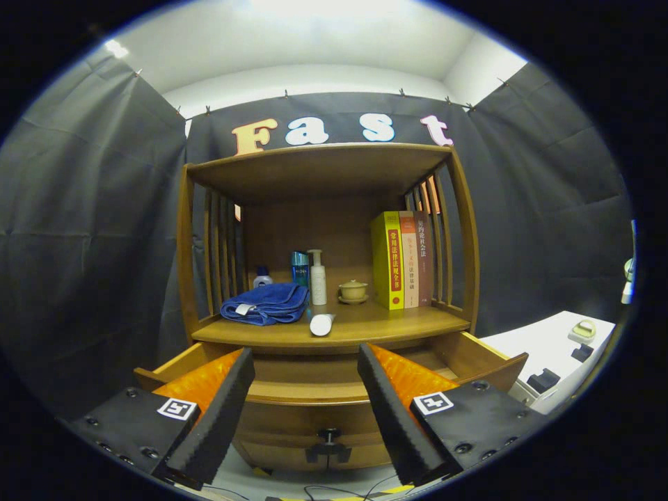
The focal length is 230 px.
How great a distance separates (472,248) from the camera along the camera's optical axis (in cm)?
39.6

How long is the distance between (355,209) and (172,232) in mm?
925

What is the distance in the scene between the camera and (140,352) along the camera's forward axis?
599 mm

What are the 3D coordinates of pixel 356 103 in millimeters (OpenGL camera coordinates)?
(199, 1165, -1258)

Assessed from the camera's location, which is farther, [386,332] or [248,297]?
[248,297]

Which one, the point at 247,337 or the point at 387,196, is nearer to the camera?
the point at 247,337

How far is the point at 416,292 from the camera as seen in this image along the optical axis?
57.2 cm

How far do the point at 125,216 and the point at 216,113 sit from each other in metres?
1.14

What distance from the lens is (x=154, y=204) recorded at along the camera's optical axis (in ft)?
2.74

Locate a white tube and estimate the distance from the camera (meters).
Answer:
(321, 324), 0.390 meters

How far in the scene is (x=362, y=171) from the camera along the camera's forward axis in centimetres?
56.9

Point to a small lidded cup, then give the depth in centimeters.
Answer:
[352, 291], 66.5 centimeters

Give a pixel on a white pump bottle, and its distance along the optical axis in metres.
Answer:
(318,279), 0.700 metres

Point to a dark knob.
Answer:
(329,436)

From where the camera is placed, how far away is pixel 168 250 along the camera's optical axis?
91.3cm

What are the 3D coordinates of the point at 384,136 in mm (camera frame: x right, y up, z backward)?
(335, 808, -1224)

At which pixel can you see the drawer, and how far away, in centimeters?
[309,393], 32.2 centimeters

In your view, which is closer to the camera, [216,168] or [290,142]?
[216,168]

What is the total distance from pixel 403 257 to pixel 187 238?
0.52 m

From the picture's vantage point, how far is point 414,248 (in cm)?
58.0

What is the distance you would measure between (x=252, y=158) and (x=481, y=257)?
127.1 centimetres

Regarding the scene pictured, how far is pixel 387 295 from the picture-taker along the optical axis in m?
0.59

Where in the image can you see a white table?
[538,345]
